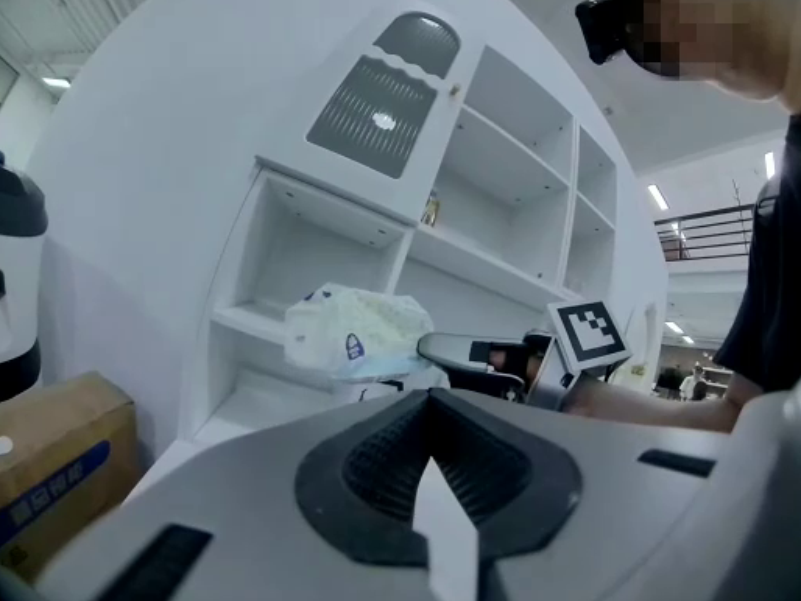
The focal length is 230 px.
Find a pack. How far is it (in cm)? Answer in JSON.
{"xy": [354, 330], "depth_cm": 20.9}
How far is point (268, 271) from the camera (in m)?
0.52
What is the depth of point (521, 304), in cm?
80.6
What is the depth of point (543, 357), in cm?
18.5
